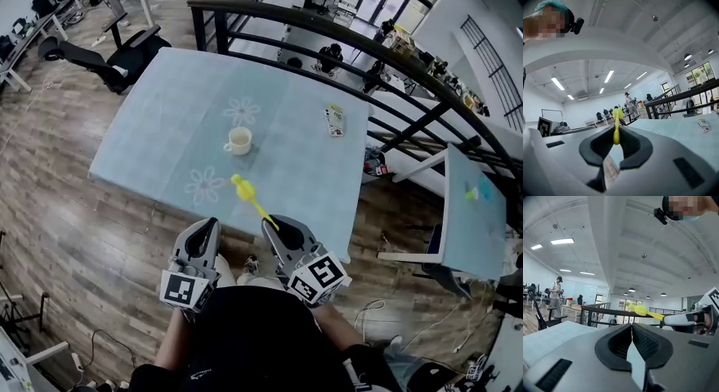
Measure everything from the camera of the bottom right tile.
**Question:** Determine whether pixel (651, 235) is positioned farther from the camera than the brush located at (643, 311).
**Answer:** Yes.

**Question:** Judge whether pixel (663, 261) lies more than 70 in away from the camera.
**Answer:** Yes.

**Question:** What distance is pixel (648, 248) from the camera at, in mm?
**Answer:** I'd say 2233 mm.

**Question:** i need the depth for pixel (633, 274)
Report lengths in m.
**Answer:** I'd estimate 4.508 m.

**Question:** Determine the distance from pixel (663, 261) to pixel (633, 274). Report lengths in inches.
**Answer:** It comes to 89.2 in.

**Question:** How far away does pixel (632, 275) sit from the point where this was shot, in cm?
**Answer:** Around 469.1 cm.

